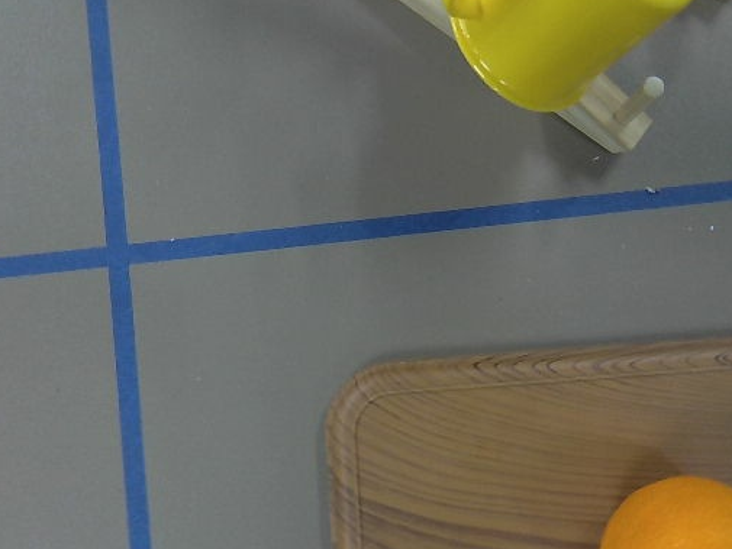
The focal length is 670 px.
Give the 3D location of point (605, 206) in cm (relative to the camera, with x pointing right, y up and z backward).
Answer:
(12.0, 3.4, -33.2)

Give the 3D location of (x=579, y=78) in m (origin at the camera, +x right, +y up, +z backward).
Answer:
(0.083, 0.077, -0.261)

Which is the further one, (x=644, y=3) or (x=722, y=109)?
(x=722, y=109)

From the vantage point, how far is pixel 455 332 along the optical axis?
32.8 cm

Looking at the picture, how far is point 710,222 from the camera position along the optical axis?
331mm

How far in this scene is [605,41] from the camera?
0.239 metres

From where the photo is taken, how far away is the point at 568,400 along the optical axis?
31.0 cm

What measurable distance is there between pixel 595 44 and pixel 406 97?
0.114m

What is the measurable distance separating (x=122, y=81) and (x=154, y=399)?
157 millimetres

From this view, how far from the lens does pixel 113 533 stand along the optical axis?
1.060 feet

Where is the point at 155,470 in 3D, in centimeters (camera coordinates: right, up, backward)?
(-10.0, -9.4, -32.5)

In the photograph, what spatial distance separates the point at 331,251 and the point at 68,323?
13.1 centimetres

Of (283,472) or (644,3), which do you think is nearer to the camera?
(644,3)

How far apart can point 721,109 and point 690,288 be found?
9.4 centimetres

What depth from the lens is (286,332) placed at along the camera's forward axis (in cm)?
33.0

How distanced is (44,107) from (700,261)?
0.335m

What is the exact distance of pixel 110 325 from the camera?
332 millimetres

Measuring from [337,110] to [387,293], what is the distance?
0.310 ft

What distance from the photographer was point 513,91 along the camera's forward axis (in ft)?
0.890

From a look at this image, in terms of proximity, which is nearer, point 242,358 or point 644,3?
point 644,3

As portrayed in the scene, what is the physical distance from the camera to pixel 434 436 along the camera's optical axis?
0.310 meters
